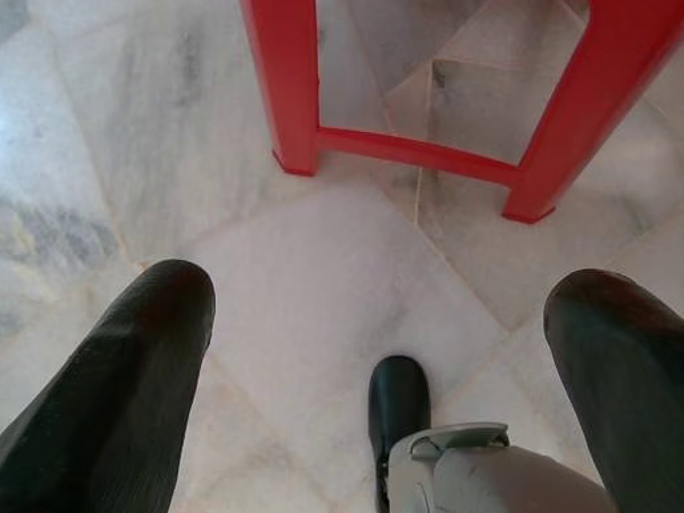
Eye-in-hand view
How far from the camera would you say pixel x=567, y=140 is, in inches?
Around 17.1 in.

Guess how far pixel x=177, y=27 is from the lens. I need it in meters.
That's 0.699 m.

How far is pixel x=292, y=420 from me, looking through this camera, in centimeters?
Its depth is about 62.8 cm.

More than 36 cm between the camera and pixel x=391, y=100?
Yep

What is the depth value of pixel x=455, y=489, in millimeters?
The depth is 242 mm.

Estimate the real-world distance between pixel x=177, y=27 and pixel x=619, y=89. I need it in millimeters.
My estimate is 552 mm.

